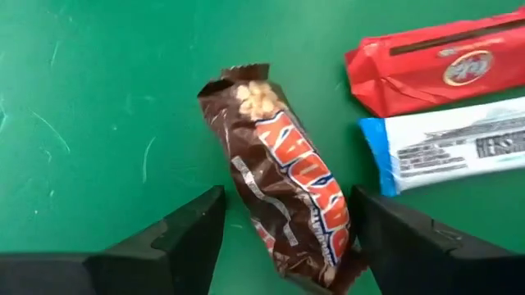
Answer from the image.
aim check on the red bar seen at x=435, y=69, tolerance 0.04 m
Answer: no
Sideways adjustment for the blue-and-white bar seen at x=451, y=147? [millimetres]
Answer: 66 mm to the right
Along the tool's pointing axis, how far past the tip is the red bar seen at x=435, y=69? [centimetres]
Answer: 1.6 cm
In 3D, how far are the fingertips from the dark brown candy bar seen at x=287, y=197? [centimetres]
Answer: 2.2 cm
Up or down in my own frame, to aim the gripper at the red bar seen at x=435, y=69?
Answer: up
